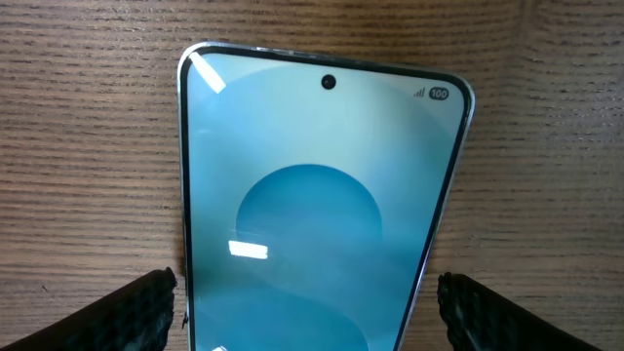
Query: How distant is the phone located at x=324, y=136 from the gripper fingertips? Roughly is fine. Spell it out.
Result: Forty-six millimetres
